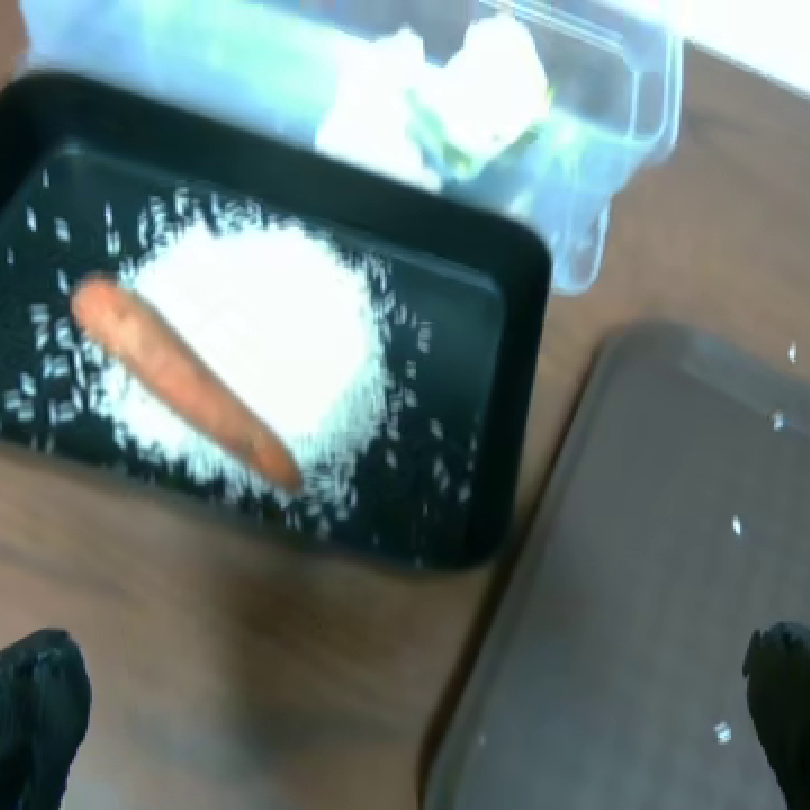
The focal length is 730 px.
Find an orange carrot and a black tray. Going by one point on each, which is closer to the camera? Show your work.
Orange carrot: at (115, 316), depth ~ 30.7 cm
Black tray: at (75, 147), depth ~ 37.9 cm
Comparison: 30.7 < 37.9
Closer: orange carrot
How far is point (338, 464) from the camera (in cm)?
32.5
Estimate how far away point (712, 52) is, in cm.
55.5
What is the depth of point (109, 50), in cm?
40.0
